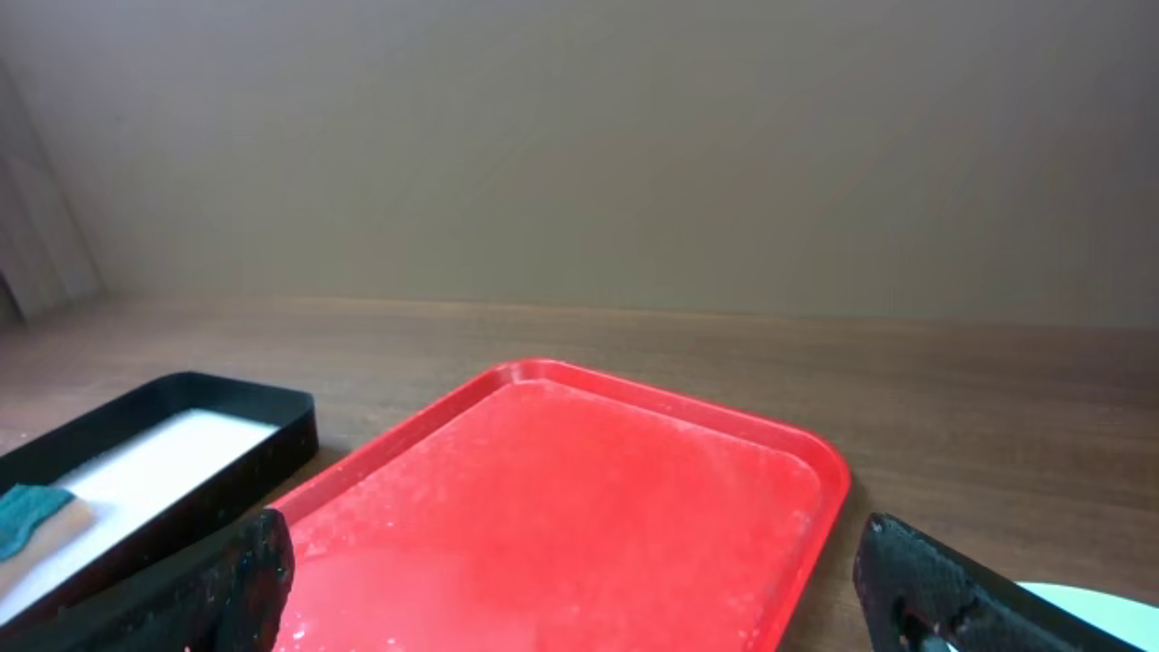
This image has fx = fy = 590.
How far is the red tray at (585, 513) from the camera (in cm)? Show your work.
Physical size ≈ 34.9 cm
Edge pixels: (276, 506), (839, 506)
Size in the image = 839 − 276 = 563 px
Depth = focal length × physical size ÷ size in the image = 590 × 34.9 ÷ 563 = 36.6 cm
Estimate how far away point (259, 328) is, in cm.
69.2
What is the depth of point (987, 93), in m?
0.475
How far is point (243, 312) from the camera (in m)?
0.749
